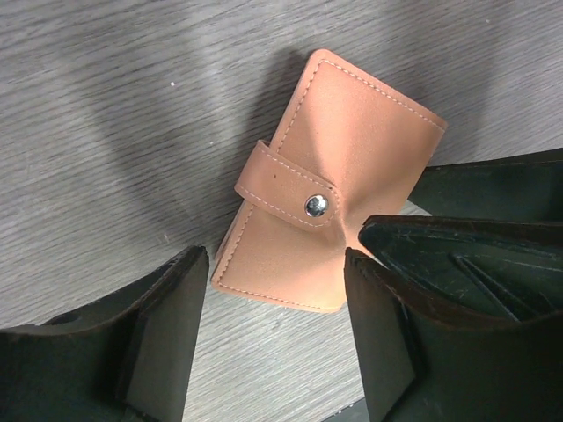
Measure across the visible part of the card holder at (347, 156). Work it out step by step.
Actual span: about 10.3 cm
Opposite edges: (255, 299), (383, 84)
Span in pixels = sqrt((383 - 255)^2 + (299 - 84)^2) = 250 px
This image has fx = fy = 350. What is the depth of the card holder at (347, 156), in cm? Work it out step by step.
Distance from the camera = focal length * actual span / span in pixels = 350 * 10.3 / 250 = 14.4 cm
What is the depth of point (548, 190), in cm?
13.8
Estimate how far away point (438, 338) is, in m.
0.063
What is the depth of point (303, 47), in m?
0.133
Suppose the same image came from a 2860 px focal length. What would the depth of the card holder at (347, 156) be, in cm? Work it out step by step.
Distance from the camera = focal length * actual span / span in pixels = 2860 * 10.3 / 250 = 117.8 cm
